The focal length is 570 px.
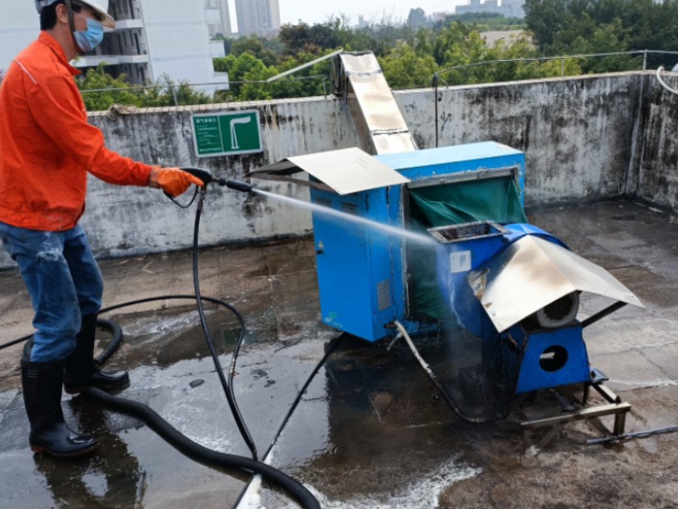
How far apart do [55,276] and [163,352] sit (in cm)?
164

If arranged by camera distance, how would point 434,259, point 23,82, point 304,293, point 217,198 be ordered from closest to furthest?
point 23,82
point 434,259
point 304,293
point 217,198

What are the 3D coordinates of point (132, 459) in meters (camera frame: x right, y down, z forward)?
(-1.33, 1.32, 3.72)

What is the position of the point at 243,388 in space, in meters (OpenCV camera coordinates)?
(-0.73, 1.03, 4.38)

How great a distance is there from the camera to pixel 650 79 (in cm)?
774

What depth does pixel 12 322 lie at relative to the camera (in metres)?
5.78

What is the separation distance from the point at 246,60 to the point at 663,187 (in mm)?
28103

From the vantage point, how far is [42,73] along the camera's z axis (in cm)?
331

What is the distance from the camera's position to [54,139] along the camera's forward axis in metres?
3.39

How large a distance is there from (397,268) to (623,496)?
7.09 feet

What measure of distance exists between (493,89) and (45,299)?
19.8 ft

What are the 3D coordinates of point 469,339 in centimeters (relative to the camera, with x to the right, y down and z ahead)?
(111, 72, 483)

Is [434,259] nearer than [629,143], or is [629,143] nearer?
[434,259]

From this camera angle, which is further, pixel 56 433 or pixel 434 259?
pixel 434 259

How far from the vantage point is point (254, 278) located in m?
6.49

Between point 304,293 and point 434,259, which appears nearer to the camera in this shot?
point 434,259

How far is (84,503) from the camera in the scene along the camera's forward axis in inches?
133

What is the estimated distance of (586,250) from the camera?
663cm

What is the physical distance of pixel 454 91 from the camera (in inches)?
291

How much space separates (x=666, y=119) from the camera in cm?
751

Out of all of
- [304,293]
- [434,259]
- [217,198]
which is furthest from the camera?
[217,198]

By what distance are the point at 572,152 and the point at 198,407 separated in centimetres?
627

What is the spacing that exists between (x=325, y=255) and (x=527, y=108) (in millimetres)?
4527
